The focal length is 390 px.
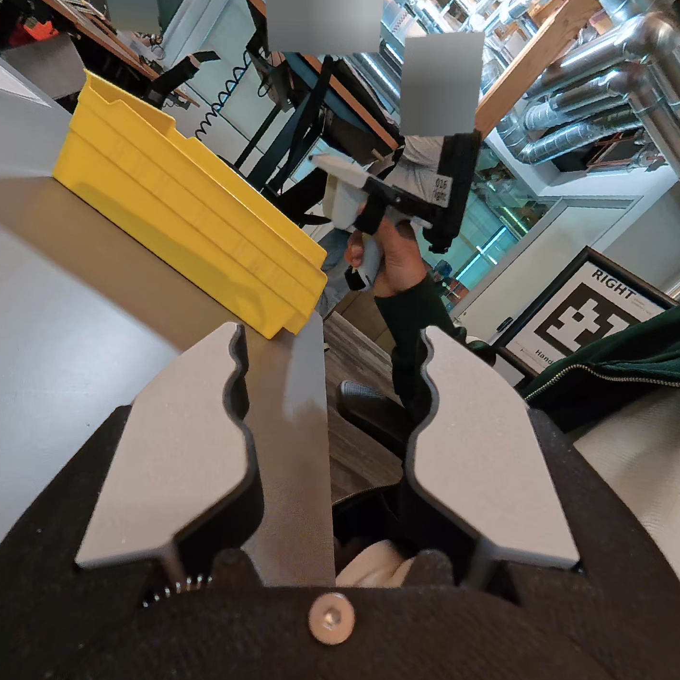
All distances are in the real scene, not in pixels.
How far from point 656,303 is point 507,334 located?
29.6 centimetres

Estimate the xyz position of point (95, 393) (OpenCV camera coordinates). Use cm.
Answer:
(-13.4, 3.0, 20.9)

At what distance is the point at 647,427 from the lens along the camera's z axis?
0.840 ft

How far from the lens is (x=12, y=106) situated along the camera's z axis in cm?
45.6

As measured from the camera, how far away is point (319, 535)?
0.800 ft

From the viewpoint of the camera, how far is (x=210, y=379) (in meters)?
0.098

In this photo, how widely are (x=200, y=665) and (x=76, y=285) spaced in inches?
11.60

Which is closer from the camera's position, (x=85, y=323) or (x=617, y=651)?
(x=617, y=651)

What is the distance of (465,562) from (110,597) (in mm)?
56

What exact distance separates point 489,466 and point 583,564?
0.068 ft

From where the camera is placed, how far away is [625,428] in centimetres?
26.8

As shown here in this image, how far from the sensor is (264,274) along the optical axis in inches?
16.17

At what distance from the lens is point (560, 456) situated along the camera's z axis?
77 mm

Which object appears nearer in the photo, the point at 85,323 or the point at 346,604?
the point at 346,604

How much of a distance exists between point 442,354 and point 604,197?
156.64 inches

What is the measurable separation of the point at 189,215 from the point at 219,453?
367 millimetres

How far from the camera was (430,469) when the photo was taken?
0.242 ft

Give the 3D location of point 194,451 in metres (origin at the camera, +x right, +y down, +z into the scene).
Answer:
(-0.030, 0.023, 0.077)

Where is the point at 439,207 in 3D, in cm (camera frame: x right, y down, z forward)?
(11.2, -14.8, 44.2)

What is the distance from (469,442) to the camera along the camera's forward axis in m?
0.080
